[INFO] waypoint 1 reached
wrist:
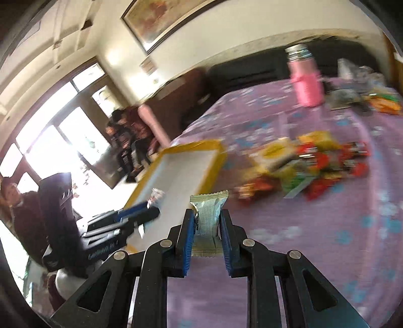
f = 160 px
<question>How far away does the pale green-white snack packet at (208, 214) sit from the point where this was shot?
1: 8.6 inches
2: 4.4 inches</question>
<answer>2: 4.4 inches</answer>
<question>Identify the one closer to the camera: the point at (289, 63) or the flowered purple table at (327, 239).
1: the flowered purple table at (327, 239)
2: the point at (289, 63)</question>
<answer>1: the flowered purple table at (327, 239)</answer>
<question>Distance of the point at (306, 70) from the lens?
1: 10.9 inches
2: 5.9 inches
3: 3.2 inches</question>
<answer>1: 10.9 inches</answer>
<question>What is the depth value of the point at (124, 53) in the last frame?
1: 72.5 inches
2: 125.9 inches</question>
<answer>1: 72.5 inches</answer>
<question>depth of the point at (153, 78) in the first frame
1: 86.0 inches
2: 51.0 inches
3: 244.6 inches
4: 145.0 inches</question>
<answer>1: 86.0 inches</answer>
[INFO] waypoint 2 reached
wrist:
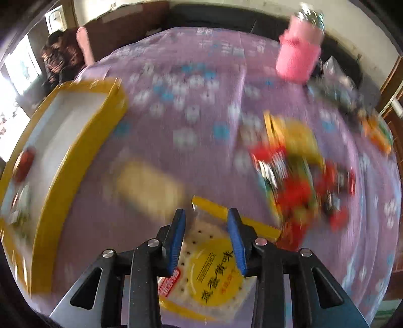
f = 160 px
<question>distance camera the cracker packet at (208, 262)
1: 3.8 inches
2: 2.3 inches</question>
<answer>1: 3.8 inches</answer>
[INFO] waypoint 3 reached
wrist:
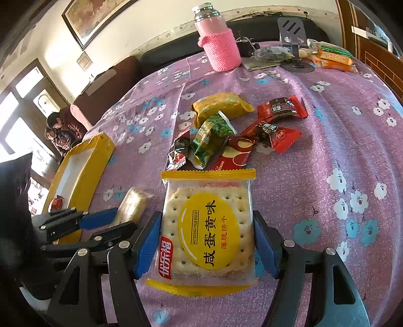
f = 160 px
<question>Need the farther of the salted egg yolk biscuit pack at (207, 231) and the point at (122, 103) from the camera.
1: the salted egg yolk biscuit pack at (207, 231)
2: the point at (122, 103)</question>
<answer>2: the point at (122, 103)</answer>
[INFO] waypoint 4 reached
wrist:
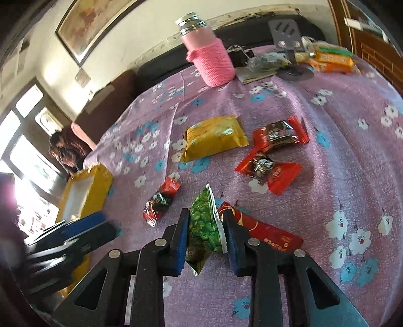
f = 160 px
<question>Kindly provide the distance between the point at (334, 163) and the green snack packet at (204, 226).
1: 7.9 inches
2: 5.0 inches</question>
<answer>2: 5.0 inches</answer>
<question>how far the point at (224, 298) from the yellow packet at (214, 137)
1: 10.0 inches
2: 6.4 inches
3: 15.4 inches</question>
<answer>2: 6.4 inches</answer>
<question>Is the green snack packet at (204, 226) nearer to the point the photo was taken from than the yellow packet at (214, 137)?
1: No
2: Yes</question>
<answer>2: Yes</answer>
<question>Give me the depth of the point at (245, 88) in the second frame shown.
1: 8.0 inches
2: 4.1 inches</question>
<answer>1: 8.0 inches</answer>
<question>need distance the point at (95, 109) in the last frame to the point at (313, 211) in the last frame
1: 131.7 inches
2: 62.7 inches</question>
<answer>2: 62.7 inches</answer>
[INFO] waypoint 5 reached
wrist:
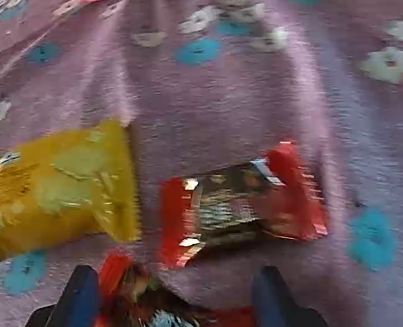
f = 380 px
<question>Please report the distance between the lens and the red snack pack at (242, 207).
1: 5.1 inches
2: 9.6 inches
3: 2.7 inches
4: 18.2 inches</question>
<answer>1: 5.1 inches</answer>
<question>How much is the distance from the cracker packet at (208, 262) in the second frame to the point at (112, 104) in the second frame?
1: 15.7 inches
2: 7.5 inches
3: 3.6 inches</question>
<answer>2: 7.5 inches</answer>
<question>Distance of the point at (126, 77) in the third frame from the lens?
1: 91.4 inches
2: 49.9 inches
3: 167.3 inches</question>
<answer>2: 49.9 inches</answer>
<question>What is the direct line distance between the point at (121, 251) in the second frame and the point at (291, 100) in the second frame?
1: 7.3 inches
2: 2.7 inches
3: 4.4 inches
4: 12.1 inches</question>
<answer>4: 12.1 inches</answer>
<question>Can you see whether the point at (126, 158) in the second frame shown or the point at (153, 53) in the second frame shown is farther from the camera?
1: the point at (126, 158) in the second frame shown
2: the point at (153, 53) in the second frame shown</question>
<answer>2: the point at (153, 53) in the second frame shown</answer>
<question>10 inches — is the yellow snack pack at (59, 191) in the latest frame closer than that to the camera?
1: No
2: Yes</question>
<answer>2: Yes</answer>
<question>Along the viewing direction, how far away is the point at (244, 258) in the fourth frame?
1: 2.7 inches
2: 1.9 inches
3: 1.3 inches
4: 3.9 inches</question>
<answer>1: 2.7 inches</answer>
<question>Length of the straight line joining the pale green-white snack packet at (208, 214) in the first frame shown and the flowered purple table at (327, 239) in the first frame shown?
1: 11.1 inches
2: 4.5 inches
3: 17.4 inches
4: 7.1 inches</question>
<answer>4: 7.1 inches</answer>
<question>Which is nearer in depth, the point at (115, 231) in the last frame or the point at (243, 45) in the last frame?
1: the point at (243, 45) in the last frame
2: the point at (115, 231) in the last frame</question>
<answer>2: the point at (115, 231) in the last frame</answer>
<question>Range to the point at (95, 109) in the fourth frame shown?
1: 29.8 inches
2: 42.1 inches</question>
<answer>2: 42.1 inches</answer>
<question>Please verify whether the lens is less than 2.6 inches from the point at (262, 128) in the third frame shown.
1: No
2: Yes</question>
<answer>1: No</answer>
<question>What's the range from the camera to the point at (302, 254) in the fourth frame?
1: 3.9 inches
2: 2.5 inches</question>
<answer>2: 2.5 inches</answer>
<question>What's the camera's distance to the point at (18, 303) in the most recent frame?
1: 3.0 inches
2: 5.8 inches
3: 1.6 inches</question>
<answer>2: 5.8 inches</answer>
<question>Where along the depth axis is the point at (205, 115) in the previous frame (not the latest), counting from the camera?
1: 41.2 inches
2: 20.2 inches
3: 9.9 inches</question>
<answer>3: 9.9 inches</answer>
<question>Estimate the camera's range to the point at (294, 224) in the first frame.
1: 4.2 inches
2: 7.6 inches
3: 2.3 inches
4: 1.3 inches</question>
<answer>2: 7.6 inches</answer>
